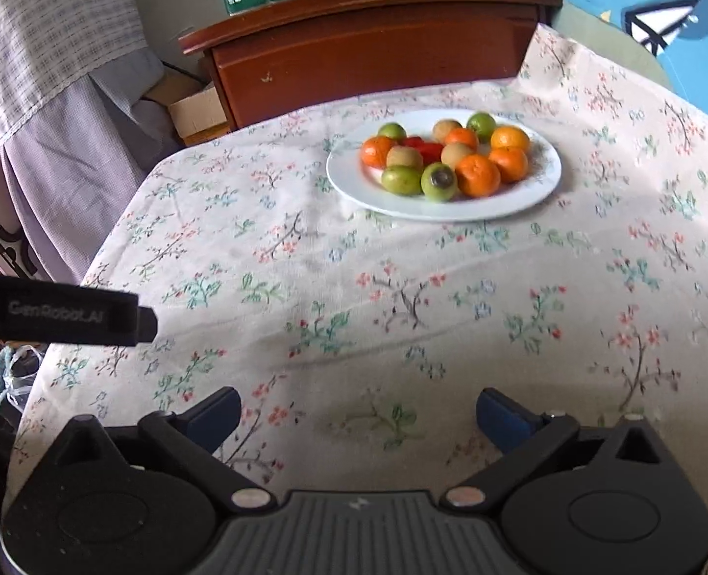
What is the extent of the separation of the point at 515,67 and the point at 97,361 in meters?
0.57

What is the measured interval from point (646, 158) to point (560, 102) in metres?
0.16

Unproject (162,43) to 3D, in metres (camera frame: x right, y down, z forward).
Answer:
(-0.466, -0.602, 0.653)

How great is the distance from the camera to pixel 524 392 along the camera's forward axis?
151mm

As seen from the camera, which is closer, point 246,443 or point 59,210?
point 246,443

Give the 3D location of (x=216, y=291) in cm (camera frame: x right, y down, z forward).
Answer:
(-9.6, 0.2, 24.4)

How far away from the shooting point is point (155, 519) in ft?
0.14

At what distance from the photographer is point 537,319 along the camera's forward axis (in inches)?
7.00

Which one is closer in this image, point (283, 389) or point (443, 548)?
point (443, 548)

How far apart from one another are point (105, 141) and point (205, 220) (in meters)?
0.37

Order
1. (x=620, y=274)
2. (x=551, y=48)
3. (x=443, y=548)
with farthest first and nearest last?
(x=551, y=48)
(x=620, y=274)
(x=443, y=548)

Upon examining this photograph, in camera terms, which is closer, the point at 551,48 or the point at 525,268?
the point at 525,268

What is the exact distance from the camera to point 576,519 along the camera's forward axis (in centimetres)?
4.3

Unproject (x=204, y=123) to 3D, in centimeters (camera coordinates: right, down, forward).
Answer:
(-26.2, -29.1, 55.8)

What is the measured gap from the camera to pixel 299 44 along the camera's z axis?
0.38 m

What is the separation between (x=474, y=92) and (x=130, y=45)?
0.60m

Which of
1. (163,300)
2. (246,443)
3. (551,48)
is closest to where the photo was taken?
(246,443)

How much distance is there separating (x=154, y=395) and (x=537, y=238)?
0.26m

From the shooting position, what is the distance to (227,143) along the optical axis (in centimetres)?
44.2

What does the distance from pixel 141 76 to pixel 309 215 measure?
545 mm

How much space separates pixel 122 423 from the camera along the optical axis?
176 millimetres

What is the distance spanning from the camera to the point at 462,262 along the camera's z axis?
0.22 m

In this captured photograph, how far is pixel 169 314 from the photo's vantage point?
23.7 cm
